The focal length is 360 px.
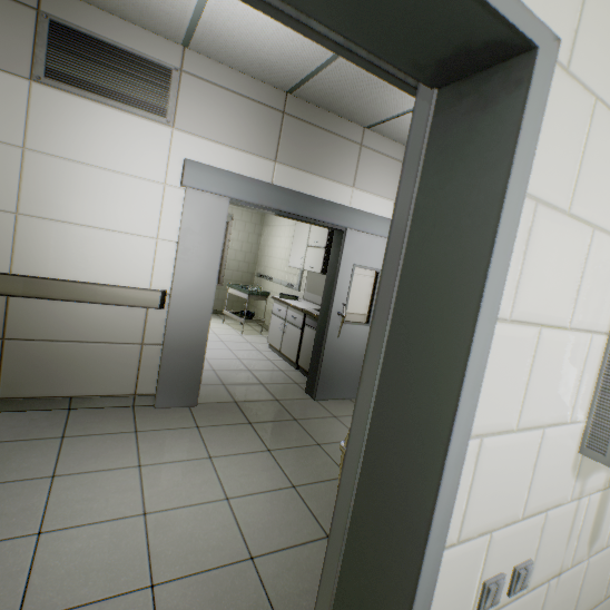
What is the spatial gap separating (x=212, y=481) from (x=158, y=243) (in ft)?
6.85

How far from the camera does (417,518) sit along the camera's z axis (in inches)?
28.8

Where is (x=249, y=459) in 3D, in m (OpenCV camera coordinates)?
(-0.44, 1.25, 2.95)

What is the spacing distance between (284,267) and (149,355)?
14.3ft

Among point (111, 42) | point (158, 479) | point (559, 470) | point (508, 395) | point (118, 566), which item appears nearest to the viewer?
point (508, 395)

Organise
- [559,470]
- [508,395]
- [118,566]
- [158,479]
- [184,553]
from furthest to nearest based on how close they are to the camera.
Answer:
[158,479] → [184,553] → [118,566] → [559,470] → [508,395]

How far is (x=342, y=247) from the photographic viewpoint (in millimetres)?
4181

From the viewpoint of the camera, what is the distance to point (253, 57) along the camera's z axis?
3032 mm

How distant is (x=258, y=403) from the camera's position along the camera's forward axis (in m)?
4.05

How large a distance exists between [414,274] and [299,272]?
6029 mm

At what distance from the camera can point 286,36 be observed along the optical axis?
104 inches

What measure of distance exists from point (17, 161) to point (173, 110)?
126 cm

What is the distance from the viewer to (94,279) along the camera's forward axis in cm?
317

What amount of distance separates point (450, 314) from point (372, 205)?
3.87 m

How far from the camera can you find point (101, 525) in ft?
6.83

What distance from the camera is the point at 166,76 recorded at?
3099 mm

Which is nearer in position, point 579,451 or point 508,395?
point 508,395

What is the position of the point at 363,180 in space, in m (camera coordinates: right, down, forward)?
(0.71, -1.49, 4.20)

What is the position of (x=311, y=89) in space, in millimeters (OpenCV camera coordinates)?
(67, -2088, 3392)

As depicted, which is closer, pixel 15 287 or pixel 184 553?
pixel 184 553

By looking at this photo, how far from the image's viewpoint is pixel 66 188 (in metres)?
2.96

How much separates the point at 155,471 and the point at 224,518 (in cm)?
67
